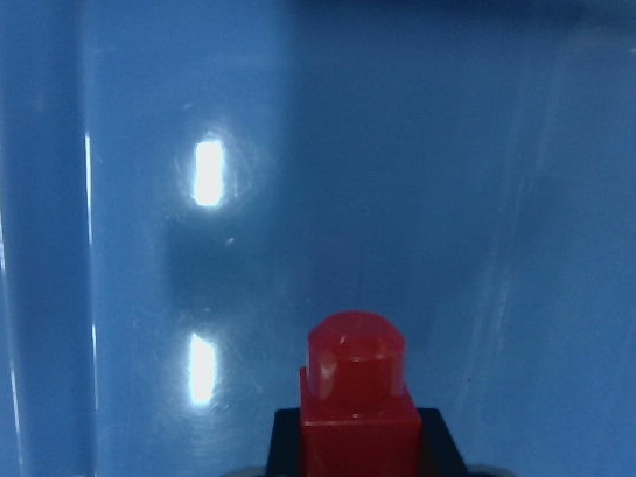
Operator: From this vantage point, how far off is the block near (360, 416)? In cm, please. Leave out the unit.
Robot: 13.2
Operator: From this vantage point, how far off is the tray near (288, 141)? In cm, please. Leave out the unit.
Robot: 16.9
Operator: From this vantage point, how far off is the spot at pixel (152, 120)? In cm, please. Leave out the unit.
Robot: 16.5
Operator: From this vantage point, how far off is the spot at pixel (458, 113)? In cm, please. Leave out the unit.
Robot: 17.2
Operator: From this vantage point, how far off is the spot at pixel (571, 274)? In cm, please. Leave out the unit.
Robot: 19.0
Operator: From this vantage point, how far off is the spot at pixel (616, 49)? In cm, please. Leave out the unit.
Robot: 17.1
